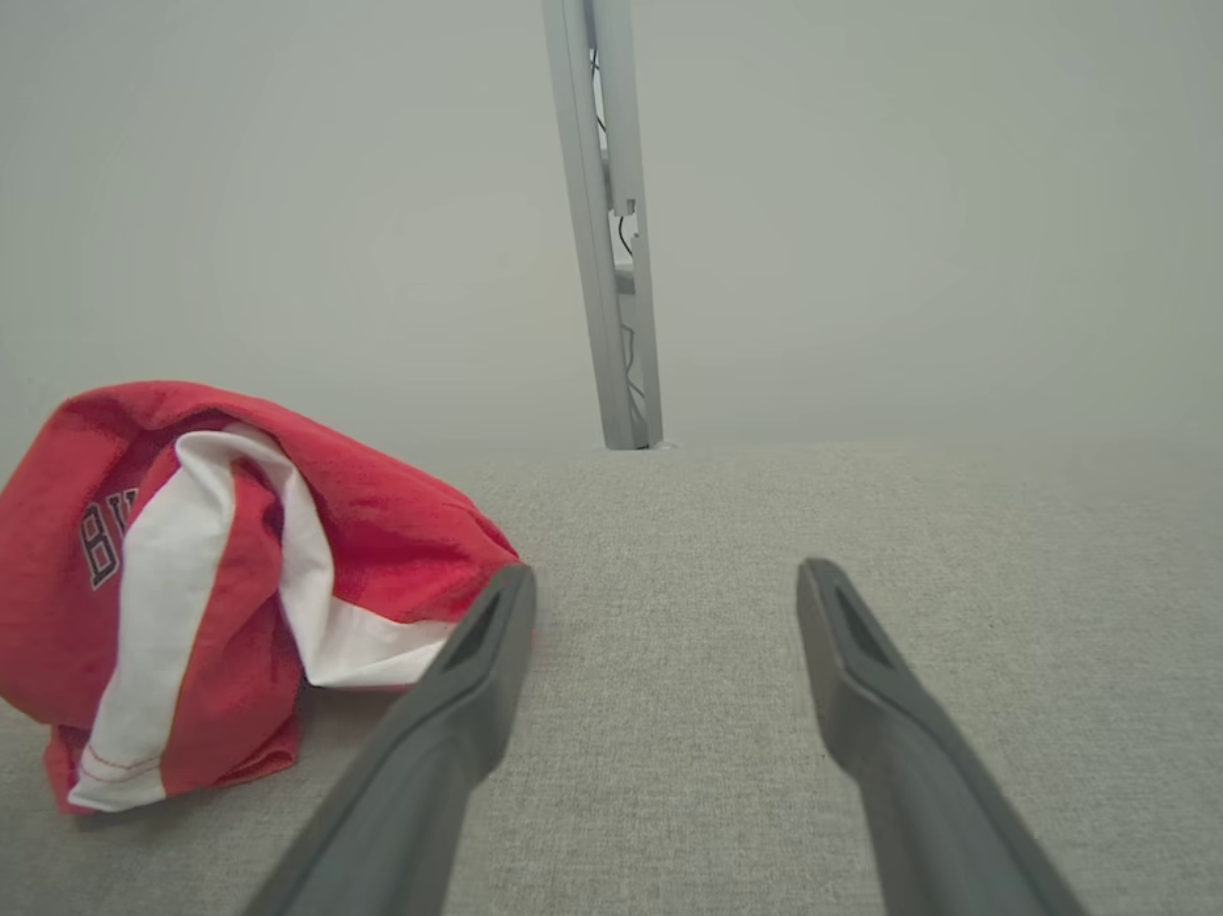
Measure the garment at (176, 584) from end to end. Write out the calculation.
Actual size ≈ 12.9 cm
Endpoints: (5, 699), (375, 451)
Apparent size = √((375 − 5)² + (699 − 451)²) = 445 px
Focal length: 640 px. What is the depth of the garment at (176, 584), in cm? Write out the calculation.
Distance from the camera = focal length × actual size / apparent size = 640 × 12.9 / 445 = 18.6 cm
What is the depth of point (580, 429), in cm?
74.5
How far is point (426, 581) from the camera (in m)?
0.214
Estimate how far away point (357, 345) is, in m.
0.712
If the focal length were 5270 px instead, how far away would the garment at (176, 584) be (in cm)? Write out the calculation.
Distance from the camera = focal length × actual size / apparent size = 5270 × 12.9 / 445 = 152.8 cm
